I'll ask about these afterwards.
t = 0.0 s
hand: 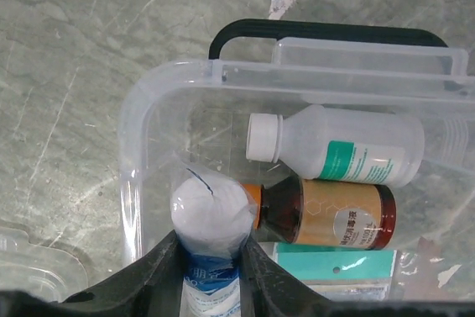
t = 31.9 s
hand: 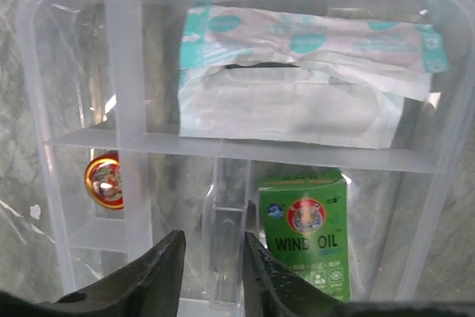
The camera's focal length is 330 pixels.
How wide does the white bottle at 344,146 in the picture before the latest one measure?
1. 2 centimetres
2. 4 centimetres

2. 4 centimetres

